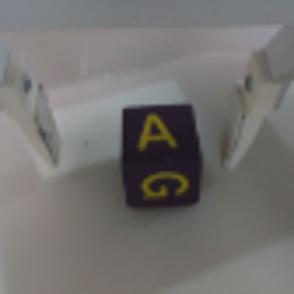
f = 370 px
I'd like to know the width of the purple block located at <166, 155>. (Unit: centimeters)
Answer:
approximately 3.1 centimeters
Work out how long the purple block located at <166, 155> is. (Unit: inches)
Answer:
approximately 1.8 inches
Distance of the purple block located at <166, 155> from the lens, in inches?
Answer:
approximately 6.1 inches
